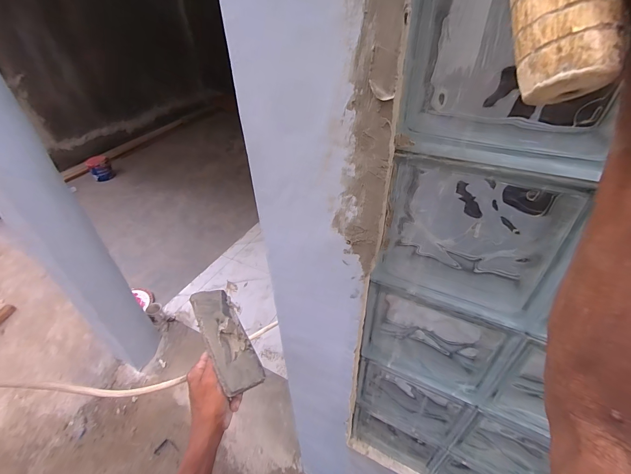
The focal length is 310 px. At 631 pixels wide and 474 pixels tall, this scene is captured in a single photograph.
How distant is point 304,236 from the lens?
0.412 meters

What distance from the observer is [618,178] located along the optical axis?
0.434ft

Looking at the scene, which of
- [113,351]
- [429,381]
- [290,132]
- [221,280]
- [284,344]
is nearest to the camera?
[290,132]

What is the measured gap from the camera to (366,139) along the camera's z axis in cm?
28.6

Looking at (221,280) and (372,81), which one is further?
(221,280)

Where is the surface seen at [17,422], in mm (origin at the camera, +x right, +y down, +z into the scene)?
(-1428, 885, 1461)

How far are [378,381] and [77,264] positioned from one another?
4.549 ft

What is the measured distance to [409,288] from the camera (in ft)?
1.303

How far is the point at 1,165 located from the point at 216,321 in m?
1.019

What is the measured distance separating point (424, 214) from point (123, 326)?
169.6 centimetres

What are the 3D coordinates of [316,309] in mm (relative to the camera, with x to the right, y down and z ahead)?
(2, 117, 495)

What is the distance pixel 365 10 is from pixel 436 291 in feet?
0.994

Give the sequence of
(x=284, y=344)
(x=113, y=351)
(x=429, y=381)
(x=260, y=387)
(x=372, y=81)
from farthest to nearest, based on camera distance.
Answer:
(x=113, y=351)
(x=260, y=387)
(x=284, y=344)
(x=429, y=381)
(x=372, y=81)

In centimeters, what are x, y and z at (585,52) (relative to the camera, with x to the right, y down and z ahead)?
(9.3, -6.3, 10.5)

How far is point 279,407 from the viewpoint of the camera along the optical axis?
4.343 ft

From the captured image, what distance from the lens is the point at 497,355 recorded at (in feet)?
1.328

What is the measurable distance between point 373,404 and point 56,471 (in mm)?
1560

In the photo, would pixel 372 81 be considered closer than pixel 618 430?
No

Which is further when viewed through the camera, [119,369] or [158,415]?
[119,369]

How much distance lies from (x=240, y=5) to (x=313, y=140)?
132 millimetres

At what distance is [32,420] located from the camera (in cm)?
145.5

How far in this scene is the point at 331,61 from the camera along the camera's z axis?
264 mm

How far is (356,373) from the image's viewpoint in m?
0.569
